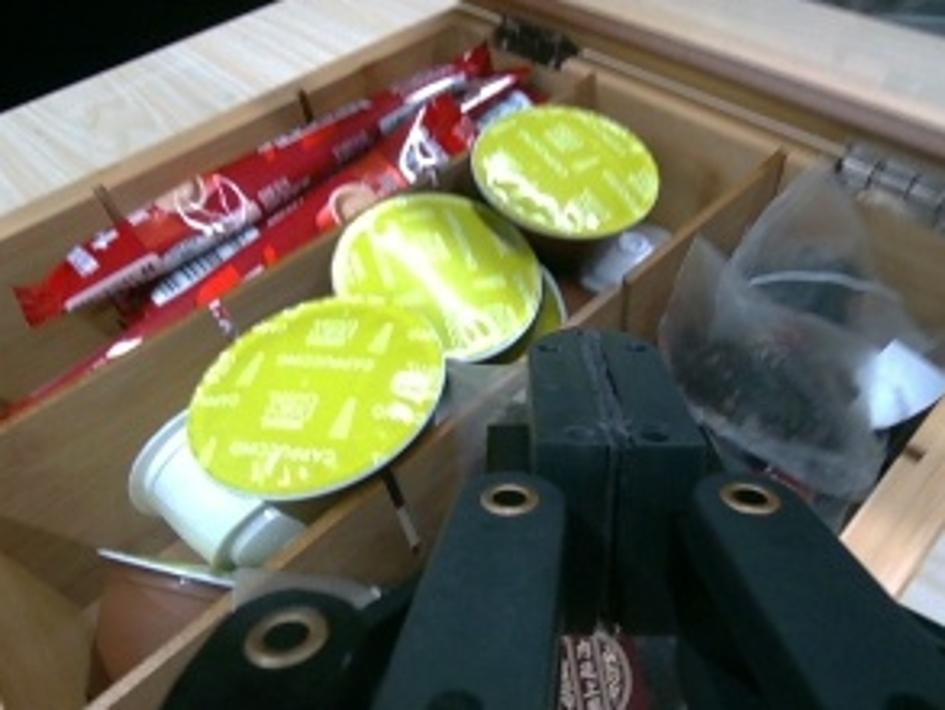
Where along the depth axis is the lid at (317, 395), counting from the camera? Report lengths in m.
Answer:
0.138 m
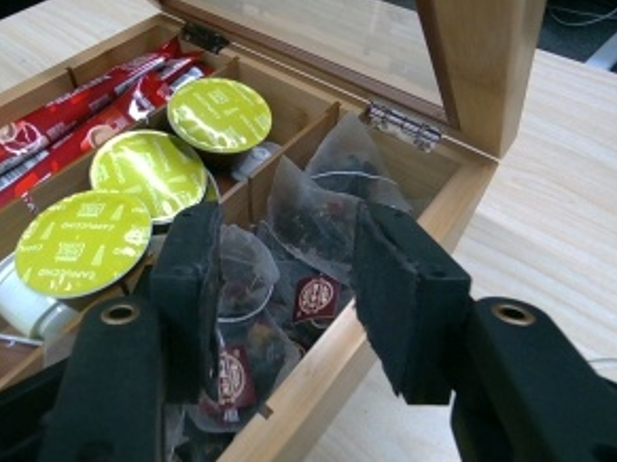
Where along the depth axis is the box, counting from the camera? Report lengths in m.
Answer:
0.226 m
